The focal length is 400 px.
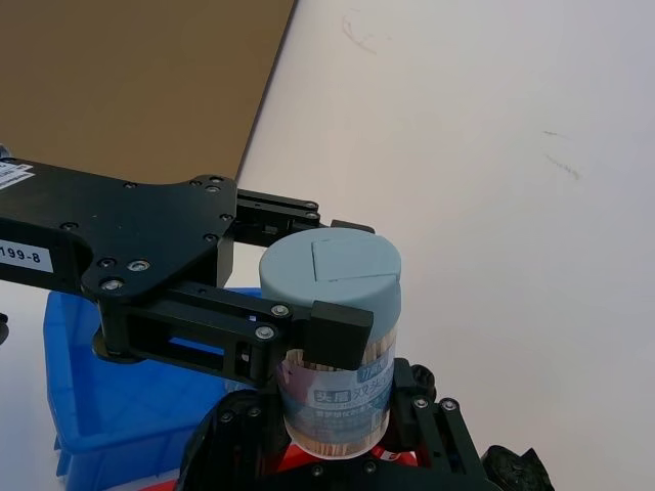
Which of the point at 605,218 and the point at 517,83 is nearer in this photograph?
the point at 605,218

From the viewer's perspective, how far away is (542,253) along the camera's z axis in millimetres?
383

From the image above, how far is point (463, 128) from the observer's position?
18.12 inches

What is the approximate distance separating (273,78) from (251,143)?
0.14 metres

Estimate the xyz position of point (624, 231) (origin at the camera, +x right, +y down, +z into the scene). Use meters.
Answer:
(0.250, -0.012, 0.334)

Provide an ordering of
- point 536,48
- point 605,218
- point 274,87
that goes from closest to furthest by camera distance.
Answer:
point 605,218 → point 536,48 → point 274,87

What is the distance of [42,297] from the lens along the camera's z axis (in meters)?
0.46

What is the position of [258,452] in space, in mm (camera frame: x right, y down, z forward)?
(-21, 64, 125)

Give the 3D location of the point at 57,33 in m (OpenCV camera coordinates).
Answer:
(-0.390, -0.311, 0.582)

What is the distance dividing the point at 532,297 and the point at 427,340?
0.442 ft

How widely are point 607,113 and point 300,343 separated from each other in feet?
1.24

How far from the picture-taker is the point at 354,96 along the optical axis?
0.61 meters

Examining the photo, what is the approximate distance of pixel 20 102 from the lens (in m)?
0.61

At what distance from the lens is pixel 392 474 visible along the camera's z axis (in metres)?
0.11

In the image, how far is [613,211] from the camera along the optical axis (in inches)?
13.42

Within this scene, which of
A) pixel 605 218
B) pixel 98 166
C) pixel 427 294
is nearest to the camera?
pixel 605 218

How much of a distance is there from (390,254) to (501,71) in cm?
39.2

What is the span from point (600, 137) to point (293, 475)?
0.39 m

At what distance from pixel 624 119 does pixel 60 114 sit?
29.57 inches

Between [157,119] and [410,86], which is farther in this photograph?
[157,119]

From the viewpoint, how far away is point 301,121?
711 mm

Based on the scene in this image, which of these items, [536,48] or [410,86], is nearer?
[536,48]

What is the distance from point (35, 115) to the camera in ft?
2.05
